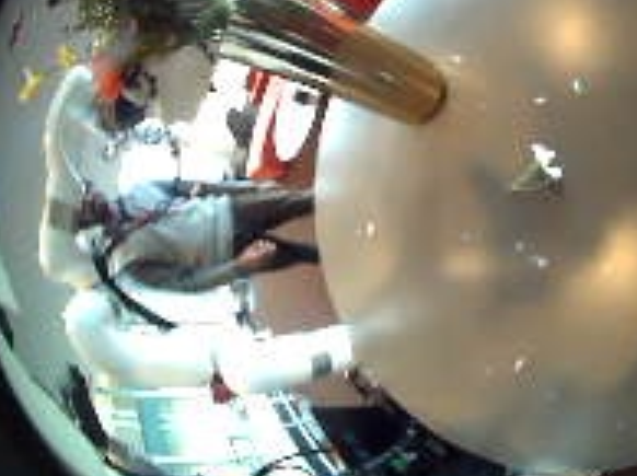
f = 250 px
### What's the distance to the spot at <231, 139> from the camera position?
The depth is 506.3 centimetres.

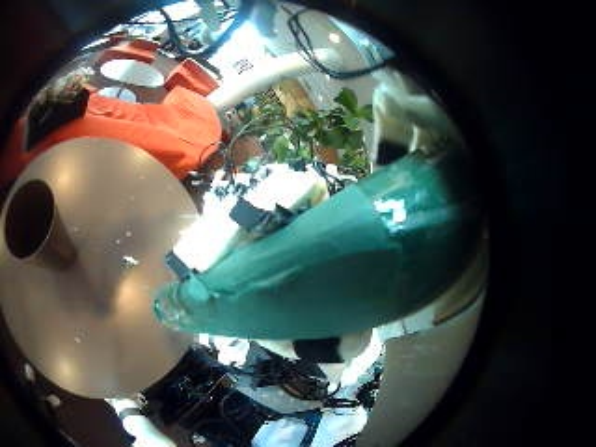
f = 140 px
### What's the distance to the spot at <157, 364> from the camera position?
The depth is 33.5 centimetres.

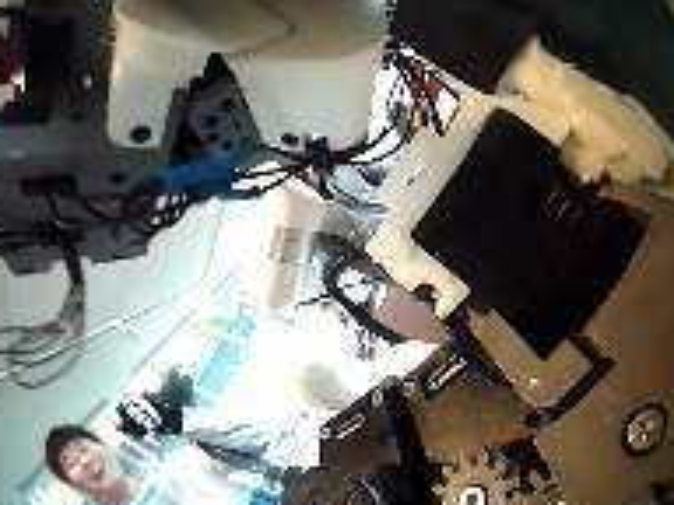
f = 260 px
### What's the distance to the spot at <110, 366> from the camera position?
The depth is 208.5 centimetres.

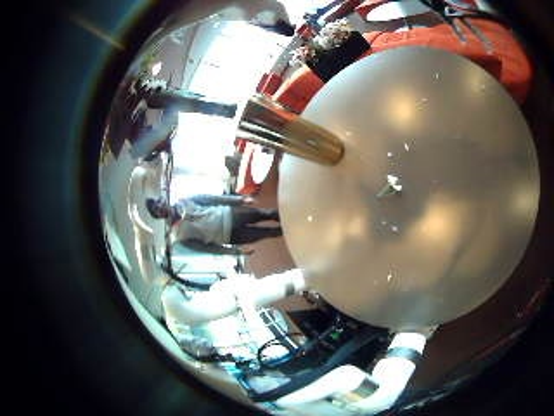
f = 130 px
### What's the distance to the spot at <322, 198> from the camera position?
The depth is 40.8 centimetres.

